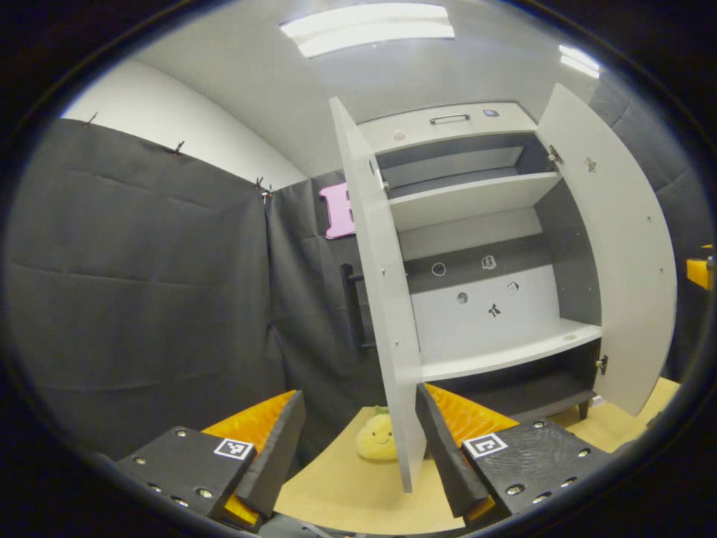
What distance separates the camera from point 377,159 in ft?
1.814

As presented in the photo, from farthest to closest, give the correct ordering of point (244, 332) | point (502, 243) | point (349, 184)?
point (244, 332)
point (502, 243)
point (349, 184)

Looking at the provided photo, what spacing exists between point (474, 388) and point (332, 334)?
65.9 centimetres

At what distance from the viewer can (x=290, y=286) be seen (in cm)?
110.4

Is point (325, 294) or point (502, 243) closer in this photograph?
point (502, 243)

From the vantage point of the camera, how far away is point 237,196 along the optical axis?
3.511ft

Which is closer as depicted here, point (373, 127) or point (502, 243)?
point (373, 127)

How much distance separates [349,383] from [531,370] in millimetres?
791

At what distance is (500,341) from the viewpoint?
62.7 centimetres

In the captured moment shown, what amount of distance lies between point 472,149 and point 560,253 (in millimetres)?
441

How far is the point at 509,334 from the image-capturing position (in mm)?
624

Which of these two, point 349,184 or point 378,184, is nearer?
point 349,184

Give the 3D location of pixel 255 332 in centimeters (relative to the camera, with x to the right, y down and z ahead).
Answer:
(-45.9, 31.9, 96.5)

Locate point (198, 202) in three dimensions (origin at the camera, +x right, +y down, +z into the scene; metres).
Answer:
(-0.682, -0.324, 0.818)

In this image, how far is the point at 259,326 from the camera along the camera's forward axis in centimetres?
99.6

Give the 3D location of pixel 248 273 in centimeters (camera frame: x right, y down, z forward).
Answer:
(-51.1, 2.0, 102.6)

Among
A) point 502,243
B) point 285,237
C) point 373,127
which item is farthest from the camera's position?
point 285,237

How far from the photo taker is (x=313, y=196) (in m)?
1.164

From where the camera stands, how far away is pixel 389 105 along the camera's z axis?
1691 millimetres

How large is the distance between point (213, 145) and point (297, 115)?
878mm

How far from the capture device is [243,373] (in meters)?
0.819

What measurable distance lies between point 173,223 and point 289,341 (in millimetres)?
797

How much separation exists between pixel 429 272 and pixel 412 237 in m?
0.135
